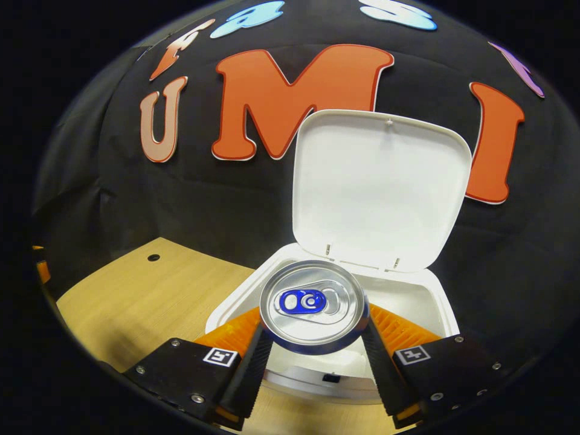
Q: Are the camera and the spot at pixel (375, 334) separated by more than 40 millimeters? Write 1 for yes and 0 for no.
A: 1
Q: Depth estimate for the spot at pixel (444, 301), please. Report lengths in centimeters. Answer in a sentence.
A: From where the picture was taken, the spot at pixel (444, 301) is about 12.6 centimeters away.
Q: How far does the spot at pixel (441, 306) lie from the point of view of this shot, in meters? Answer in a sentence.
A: From where the picture was taken, the spot at pixel (441, 306) is about 0.121 meters away.
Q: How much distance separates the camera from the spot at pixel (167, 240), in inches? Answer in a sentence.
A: Measured from the camera, the spot at pixel (167, 240) is 28.4 inches away.
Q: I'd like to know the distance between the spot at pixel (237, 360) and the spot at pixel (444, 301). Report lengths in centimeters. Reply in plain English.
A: Straight-line distance, the spot at pixel (237, 360) to the spot at pixel (444, 301): 18.8 centimeters.
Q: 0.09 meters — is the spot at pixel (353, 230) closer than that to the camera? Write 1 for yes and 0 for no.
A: 0
